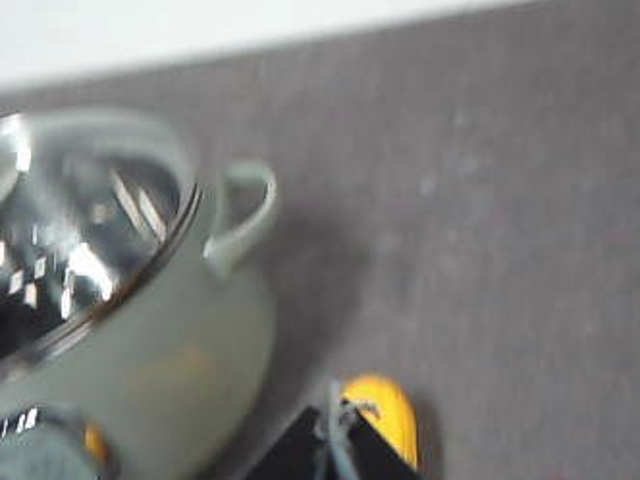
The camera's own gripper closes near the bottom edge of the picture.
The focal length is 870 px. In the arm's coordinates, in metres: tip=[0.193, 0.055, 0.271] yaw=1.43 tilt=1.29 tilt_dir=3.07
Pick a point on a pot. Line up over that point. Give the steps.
Pot: at (47, 419)
Where the gripper would land: below the image
Offset right in the image: about -0.165 m
Offset up in the image: about 0.175 m
Image right, in the arm's axes = (cos(yaw), sin(yaw)) = (cos(1.43), sin(1.43)) = (0.140, 0.990)
Image up, in the arm's axes = (-sin(yaw), cos(yaw)) = (-0.990, 0.140)
Move = offset right * image right + offset up * image up = -0.165 * (0.140, 0.990) + 0.175 * (-0.990, 0.140) = (-0.196, -0.139) m
New position = tip + move = (0.193, 0.055) + (-0.196, -0.139) = (-0.003, -0.084) m
Length of the move = sqrt((-0.196)^2 + (-0.139)^2) = 0.240 m
Lined up before moving (within 0.02 m)? 0.240 >= 0.02, so no
